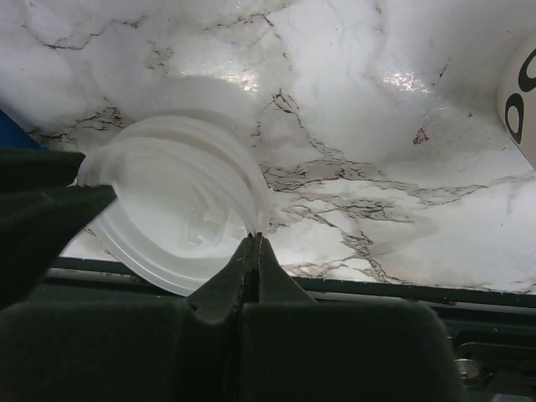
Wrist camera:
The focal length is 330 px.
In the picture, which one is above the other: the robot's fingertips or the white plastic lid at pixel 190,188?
The white plastic lid at pixel 190,188

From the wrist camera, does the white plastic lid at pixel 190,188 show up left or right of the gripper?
Left

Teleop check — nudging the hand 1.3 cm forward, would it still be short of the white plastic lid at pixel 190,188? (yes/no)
Yes

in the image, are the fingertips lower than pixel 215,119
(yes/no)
Yes

